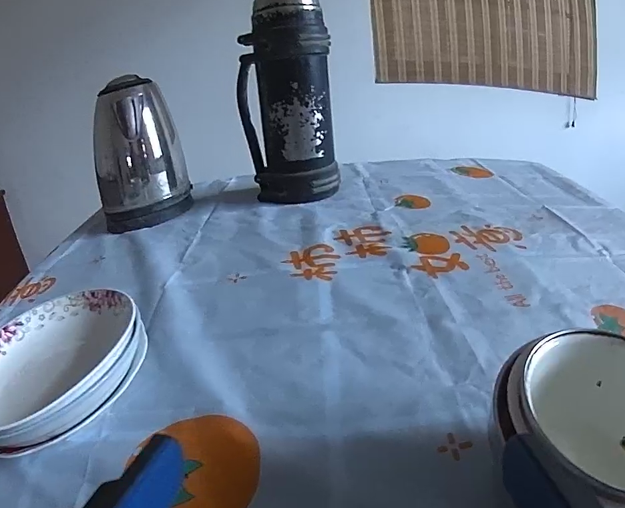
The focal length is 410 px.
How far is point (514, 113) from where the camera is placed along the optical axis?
1779mm

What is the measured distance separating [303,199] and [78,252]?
0.361 m

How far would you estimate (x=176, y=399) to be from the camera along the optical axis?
0.264 meters

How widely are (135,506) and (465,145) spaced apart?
2.038 metres

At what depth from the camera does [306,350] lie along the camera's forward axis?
0.984 feet

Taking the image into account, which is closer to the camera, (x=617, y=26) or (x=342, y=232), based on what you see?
(x=342, y=232)

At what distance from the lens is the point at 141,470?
3.36 inches

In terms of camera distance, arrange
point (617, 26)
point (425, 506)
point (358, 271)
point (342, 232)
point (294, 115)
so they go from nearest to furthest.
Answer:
point (425, 506) < point (358, 271) < point (342, 232) < point (294, 115) < point (617, 26)

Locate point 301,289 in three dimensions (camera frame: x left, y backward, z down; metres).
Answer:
(0.010, -0.381, 0.033)

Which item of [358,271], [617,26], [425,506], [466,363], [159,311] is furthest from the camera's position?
[617,26]

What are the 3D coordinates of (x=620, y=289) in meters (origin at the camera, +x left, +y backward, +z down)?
(-0.315, -0.332, 0.023)

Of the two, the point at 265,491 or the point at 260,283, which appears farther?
the point at 260,283

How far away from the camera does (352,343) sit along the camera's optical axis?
30.2 centimetres

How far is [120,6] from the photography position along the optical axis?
1.555m

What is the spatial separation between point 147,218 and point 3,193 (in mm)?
2095

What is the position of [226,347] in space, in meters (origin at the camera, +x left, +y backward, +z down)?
(0.069, -0.314, 0.072)

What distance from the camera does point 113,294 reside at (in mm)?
316

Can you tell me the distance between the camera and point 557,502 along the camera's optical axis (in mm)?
66

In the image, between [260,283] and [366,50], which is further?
[366,50]

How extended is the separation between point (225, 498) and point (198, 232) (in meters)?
0.416

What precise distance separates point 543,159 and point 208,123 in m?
1.671

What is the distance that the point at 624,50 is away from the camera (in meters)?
1.545
